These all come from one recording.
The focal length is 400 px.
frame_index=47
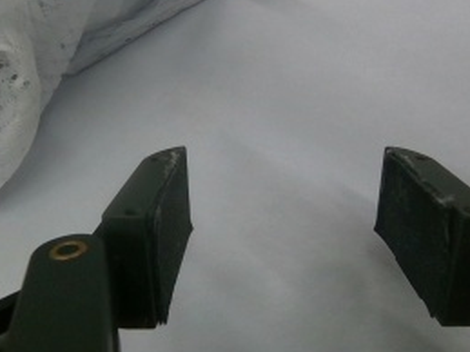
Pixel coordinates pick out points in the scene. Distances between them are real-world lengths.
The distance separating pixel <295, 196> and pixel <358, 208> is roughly 0.8 inches.
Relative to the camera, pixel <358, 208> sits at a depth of 4.7 inches.
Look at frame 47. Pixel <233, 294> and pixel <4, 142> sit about 3.3 inches from each other.
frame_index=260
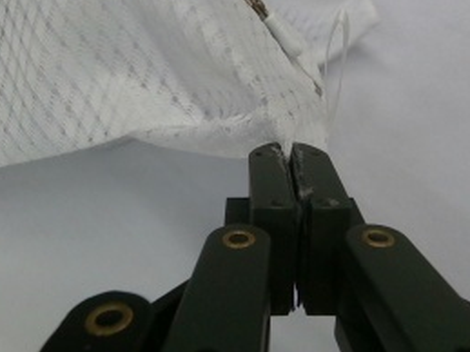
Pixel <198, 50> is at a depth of 5.6 inches.
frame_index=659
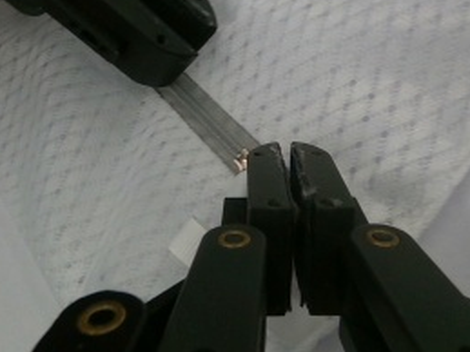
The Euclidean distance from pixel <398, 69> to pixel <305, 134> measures 1.3 inches.
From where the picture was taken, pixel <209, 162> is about 4.6 inches away.
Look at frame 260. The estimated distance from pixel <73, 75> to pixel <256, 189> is 4.6 inches.
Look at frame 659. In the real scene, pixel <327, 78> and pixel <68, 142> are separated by 3.8 inches, point to point.
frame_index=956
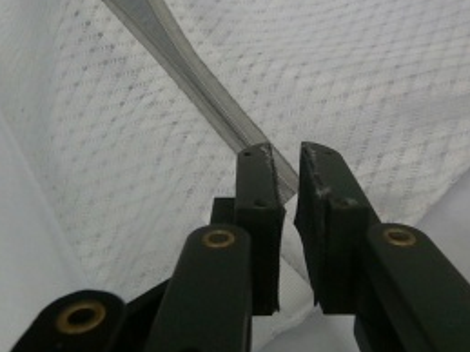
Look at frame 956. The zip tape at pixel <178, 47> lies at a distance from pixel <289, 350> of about 4.9 inches.
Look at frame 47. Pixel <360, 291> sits 4.3 inches from the camera.
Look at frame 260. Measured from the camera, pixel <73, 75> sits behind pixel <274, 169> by 2.8 inches.
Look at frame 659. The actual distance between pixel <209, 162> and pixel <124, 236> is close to 1.3 inches.
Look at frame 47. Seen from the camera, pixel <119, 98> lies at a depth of 6.3 inches.
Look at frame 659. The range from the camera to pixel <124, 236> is 4.8 inches.
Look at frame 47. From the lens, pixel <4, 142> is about 4.9 inches away.
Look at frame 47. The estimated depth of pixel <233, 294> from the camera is 4.6 inches.
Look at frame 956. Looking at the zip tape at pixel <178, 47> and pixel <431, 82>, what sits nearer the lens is pixel <431, 82>.
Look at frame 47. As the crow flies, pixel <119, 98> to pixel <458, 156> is 5.0 inches.
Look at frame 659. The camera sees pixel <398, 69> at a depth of 4.4 inches.
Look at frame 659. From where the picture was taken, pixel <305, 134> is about 4.5 inches away.
